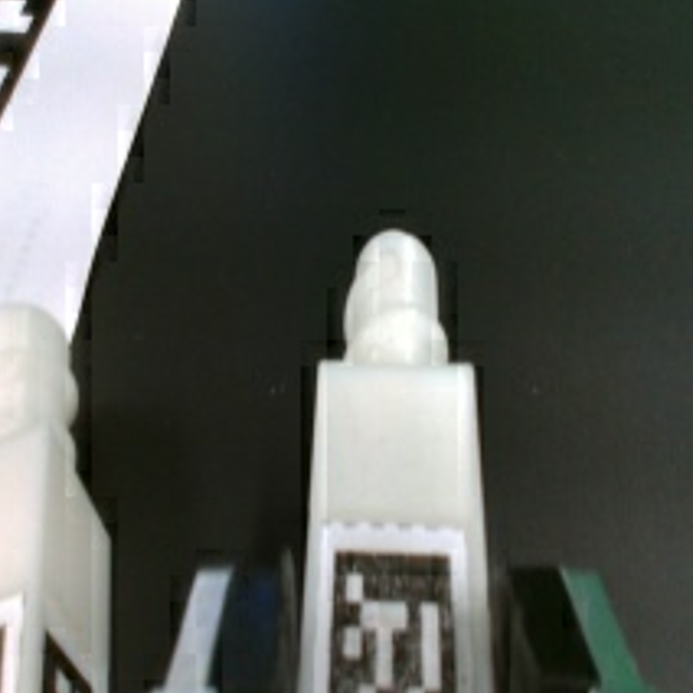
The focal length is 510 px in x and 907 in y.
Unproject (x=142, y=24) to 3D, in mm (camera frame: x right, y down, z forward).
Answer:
(-79, -70, 201)

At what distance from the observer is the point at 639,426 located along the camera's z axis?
0.130 metres

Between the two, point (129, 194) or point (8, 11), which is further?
point (8, 11)

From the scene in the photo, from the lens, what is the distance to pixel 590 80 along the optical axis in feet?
0.589

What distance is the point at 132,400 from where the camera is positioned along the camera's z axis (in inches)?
5.48

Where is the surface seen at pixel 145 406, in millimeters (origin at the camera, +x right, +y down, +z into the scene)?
(-53, 9, 138)

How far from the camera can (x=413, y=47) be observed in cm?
19.0

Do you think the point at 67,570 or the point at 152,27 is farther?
the point at 152,27

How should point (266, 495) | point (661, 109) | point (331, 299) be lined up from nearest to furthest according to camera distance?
point (266, 495)
point (331, 299)
point (661, 109)

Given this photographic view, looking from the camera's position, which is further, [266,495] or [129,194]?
[129,194]

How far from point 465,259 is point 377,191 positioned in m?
0.031

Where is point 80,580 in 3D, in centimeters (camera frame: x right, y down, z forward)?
(-5.4, 2.7, 10.6)

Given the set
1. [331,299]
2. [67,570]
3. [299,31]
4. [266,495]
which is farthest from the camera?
[299,31]

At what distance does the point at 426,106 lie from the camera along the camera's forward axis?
0.178 meters

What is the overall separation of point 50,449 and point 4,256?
7.9cm

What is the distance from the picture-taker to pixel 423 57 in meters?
0.188

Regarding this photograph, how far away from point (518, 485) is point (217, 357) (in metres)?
0.081

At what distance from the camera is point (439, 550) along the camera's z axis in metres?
0.085

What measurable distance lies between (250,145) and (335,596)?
0.370 feet

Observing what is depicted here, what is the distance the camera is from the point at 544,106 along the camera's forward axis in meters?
0.175

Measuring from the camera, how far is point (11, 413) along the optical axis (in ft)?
0.369

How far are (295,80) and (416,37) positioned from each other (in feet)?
0.152
